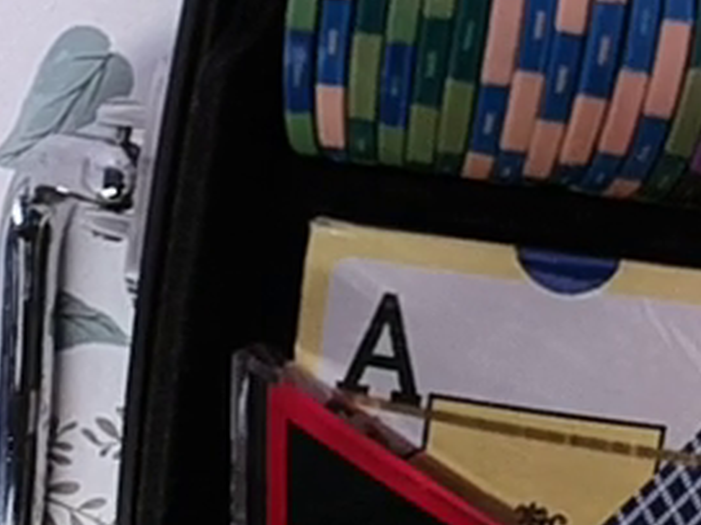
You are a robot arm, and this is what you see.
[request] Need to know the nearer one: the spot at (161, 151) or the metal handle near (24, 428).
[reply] the spot at (161, 151)
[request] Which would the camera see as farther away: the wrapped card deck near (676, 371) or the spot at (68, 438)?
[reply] the spot at (68, 438)
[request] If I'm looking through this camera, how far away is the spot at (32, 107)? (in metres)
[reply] 0.150 meters
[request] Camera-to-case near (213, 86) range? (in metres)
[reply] 0.102 meters
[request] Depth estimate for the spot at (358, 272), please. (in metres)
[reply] 0.107 meters
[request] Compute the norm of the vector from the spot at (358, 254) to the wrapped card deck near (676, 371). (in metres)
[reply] 0.041 meters
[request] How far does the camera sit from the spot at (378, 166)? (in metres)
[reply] 0.109 meters
